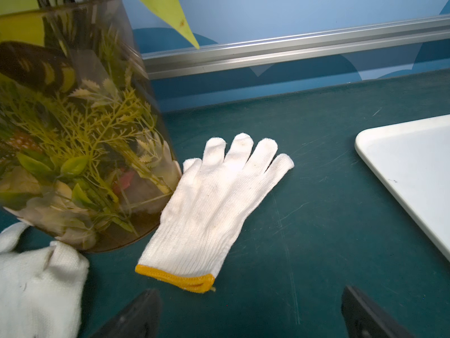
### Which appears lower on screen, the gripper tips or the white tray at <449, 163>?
the gripper tips

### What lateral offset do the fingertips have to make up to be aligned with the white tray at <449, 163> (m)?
0.228 to the right

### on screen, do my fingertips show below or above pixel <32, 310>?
above

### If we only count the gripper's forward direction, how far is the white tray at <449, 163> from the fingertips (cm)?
13.9

